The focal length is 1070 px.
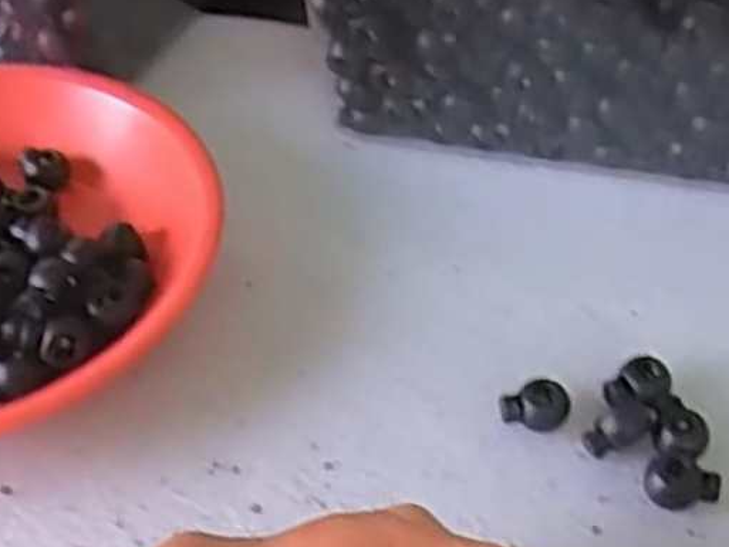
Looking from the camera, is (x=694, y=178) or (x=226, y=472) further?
(x=694, y=178)

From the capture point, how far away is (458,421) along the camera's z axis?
13.84 inches

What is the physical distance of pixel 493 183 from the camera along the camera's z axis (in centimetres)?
43.5

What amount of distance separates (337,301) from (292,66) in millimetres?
145

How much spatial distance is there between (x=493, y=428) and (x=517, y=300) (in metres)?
0.06

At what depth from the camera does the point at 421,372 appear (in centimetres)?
36.5

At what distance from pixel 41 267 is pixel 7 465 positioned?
0.213 feet

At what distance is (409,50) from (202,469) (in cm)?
18.3

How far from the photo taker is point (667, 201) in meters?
0.43

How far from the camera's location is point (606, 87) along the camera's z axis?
1.346 ft

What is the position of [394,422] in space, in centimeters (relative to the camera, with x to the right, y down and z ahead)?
(1.0, 4.9, 35.1)

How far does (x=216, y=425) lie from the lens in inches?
13.87

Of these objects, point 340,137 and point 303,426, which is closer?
point 303,426

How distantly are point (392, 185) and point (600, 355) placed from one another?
114 millimetres

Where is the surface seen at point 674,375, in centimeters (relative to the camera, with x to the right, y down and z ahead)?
(10.5, 3.5, 36.1)

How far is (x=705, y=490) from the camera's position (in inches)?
12.74

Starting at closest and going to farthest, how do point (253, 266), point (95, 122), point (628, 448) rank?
point (628, 448)
point (253, 266)
point (95, 122)

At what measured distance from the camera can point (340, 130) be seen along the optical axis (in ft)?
1.50

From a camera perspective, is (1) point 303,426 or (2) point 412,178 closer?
(1) point 303,426

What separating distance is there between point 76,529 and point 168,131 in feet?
0.51

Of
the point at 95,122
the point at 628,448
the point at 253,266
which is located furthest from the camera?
the point at 95,122

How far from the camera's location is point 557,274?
401 millimetres

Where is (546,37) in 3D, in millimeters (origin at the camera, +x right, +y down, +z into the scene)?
(68, -88, 400)
